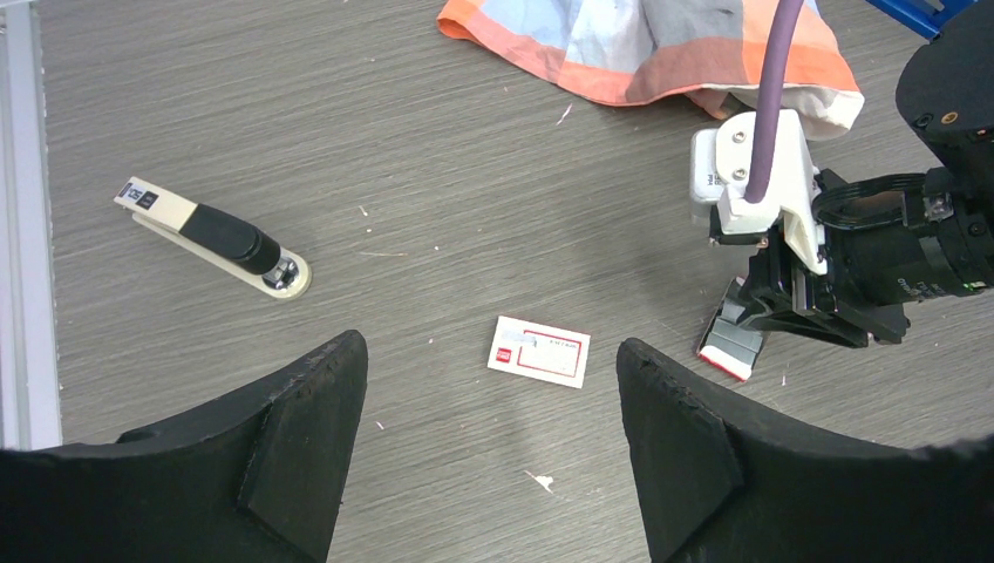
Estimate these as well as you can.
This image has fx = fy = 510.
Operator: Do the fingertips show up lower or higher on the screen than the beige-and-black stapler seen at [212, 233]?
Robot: lower
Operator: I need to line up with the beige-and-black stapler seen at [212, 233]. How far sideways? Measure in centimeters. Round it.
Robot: 18 to the left
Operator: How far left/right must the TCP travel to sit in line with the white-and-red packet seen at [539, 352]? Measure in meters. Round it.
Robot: 0.03 to the right
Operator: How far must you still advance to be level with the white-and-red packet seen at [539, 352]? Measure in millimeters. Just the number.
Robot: 113
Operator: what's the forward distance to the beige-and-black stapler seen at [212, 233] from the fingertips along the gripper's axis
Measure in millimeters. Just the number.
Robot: 154
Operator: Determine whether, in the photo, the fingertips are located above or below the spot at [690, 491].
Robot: above
